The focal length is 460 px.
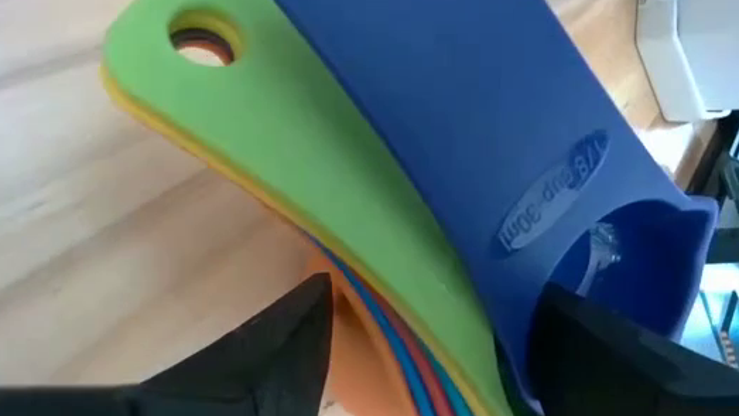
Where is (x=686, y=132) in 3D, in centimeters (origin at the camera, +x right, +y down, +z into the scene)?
(25.6, -6.1, 35.9)

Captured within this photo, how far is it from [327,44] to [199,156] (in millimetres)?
24

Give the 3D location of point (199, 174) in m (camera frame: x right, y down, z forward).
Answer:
(-0.046, -0.009, 0.124)

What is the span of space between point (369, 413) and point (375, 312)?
2.37 inches

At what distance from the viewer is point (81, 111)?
109 mm

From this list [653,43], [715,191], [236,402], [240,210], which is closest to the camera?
[236,402]

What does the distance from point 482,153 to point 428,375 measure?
44 mm

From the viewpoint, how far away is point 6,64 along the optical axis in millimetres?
101

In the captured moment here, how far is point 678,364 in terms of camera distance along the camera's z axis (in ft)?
0.202

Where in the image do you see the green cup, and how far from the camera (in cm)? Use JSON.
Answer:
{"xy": [242, 88], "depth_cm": 6.6}

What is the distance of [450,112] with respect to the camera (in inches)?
2.91

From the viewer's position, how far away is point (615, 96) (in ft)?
0.942

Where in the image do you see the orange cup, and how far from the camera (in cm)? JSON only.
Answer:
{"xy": [389, 377], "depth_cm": 9.8}

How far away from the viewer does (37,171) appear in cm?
10.3

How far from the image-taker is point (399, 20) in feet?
0.228

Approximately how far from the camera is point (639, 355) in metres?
0.064

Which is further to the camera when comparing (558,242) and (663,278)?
(663,278)

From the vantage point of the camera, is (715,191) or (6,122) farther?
(715,191)

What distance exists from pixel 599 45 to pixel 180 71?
288 millimetres
